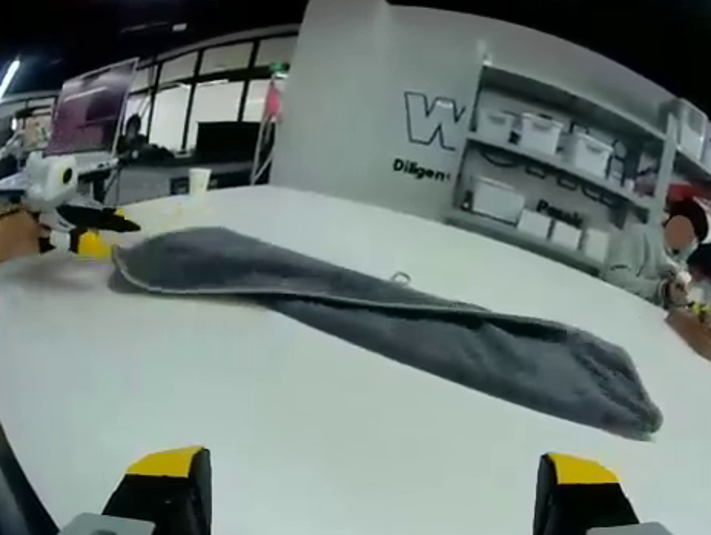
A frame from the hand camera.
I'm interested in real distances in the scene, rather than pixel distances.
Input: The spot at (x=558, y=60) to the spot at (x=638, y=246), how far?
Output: 2.04 metres.
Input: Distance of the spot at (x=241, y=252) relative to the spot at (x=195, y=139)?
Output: 4.49 metres.
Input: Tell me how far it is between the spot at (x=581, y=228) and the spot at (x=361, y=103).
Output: 2.20 metres.
